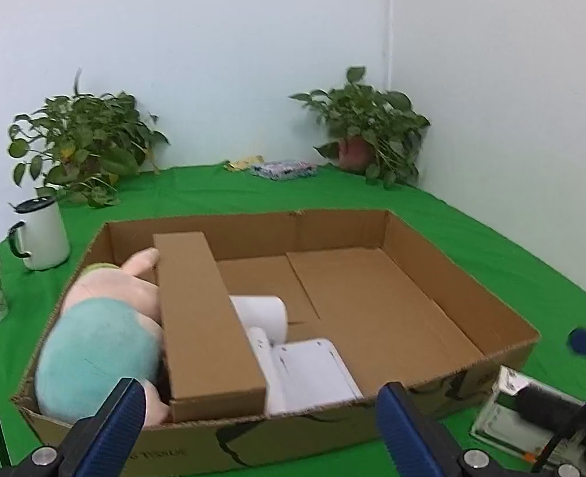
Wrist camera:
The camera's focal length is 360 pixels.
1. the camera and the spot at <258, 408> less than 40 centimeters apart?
Yes.
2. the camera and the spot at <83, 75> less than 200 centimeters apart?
Yes.
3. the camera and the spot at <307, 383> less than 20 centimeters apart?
No.
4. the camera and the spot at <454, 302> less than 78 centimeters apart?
Yes.
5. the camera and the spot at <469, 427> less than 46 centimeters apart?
Yes.
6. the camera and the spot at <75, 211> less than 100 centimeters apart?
Yes.
